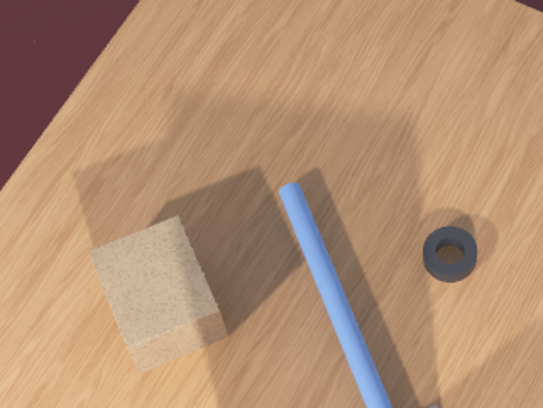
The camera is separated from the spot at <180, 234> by 1.49 m.
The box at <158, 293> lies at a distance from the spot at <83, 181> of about 0.22 m.
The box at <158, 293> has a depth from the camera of 1.46 m.
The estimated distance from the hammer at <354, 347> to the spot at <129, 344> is 0.23 m.
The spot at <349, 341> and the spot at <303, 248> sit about 0.12 m from each other.
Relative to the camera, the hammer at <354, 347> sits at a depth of 1.46 m.
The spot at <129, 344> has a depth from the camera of 1.44 m.
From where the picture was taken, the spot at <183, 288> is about 1.46 m away.
